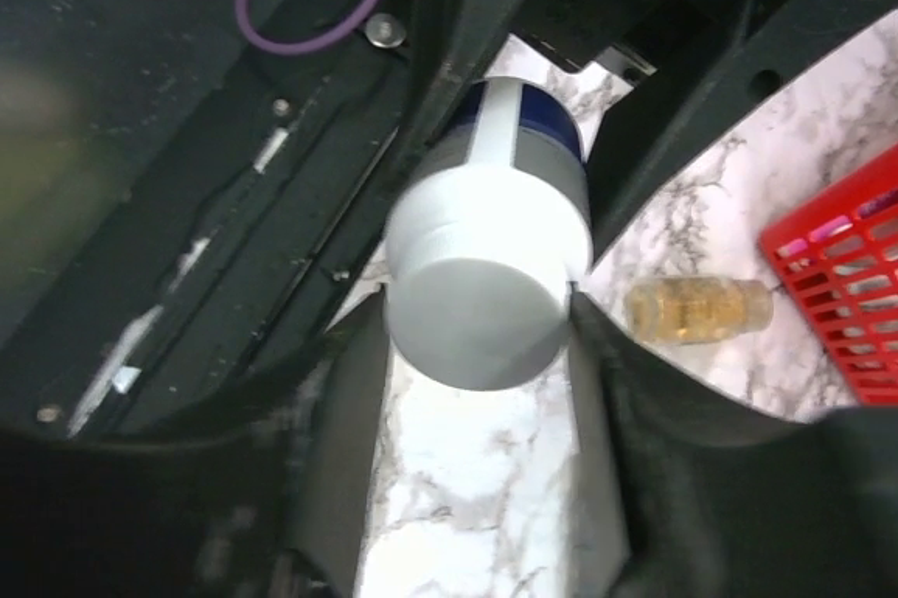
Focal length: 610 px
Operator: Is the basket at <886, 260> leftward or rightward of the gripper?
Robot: Right.
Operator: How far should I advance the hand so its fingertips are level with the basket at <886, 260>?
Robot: 146 millimetres.
